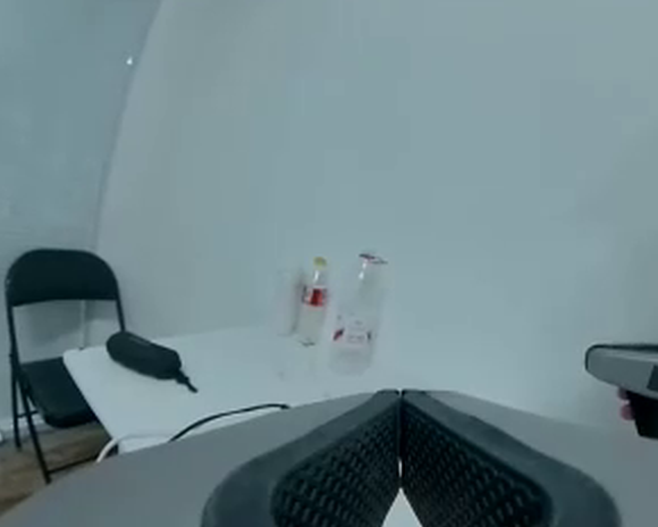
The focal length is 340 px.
Based on this photo, what's the distance between the spot at pixel column 386, row 266 and the spot at pixel column 189, row 173 in cm? Say it as you would aloud. -> Ninety-eight centimetres.
What is the range offset of the spot at pixel column 189, row 205 behind the spot at pixel column 570, row 323 in cm? Say it as you would aloud. -> Seventy-eight centimetres.
how far away is the spot at pixel column 189, row 205 from the spot at pixel column 119, row 357
(Unit: cm) Say it as you would aloud. -> Eighty-six centimetres.
Is the spot at pixel column 196, row 169 or is the spot at pixel column 119, row 357 the farther one from the camera? -> The spot at pixel column 196, row 169.
Which is nearest the camera out of the spot at pixel column 386, row 266 and the spot at pixel column 189, row 173? -> The spot at pixel column 386, row 266.
how far is it the spot at pixel column 196, row 169 to the spot at pixel column 570, row 323
(Unit: cm) Say it as you would aloud. -> One hundred forty centimetres.
For this image, determine the depth of the spot at pixel column 157, row 194. (Unit: cm) Say it as you would aloud. -> One hundred forty-eight centimetres.
